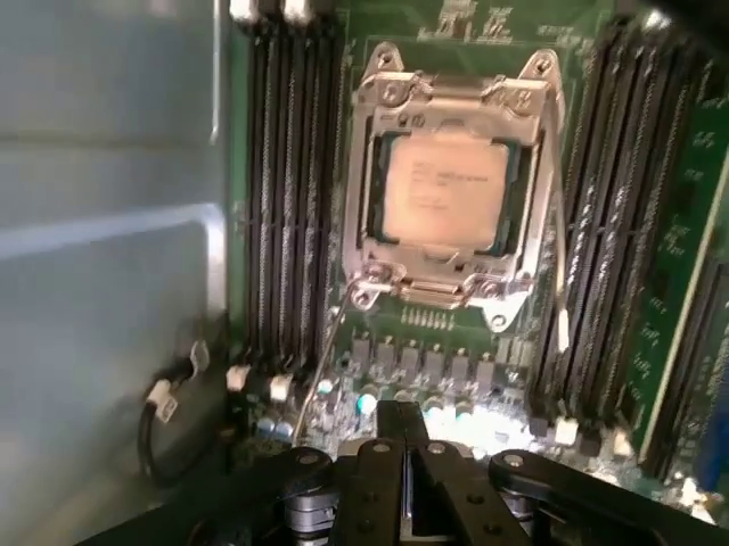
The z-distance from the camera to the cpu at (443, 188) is 16 cm.
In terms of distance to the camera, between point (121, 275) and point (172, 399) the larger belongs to point (172, 399).
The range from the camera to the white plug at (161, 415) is 17 cm.
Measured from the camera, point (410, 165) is 17 cm away.
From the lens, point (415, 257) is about 17 cm away.
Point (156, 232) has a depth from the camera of 16 cm.
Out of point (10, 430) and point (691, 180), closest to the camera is point (10, 430).
